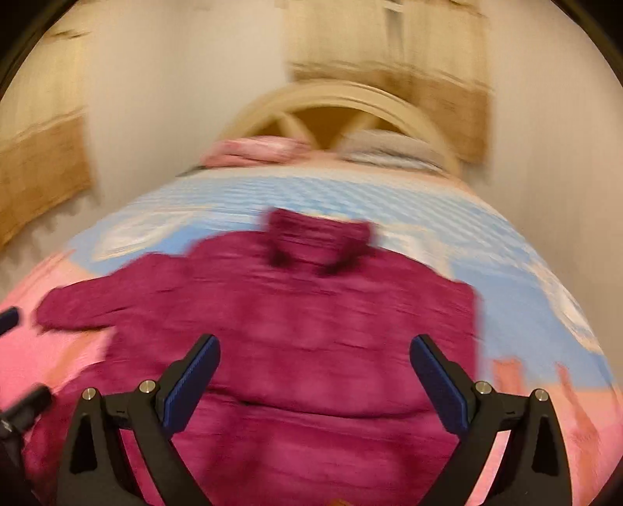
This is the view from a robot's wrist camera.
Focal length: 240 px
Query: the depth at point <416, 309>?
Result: about 0.26 meters
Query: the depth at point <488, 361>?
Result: about 0.22 meters
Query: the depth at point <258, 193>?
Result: about 0.73 meters
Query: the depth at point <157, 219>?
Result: about 0.60 meters
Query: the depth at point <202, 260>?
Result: about 0.36 meters
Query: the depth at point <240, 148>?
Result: about 1.12 meters
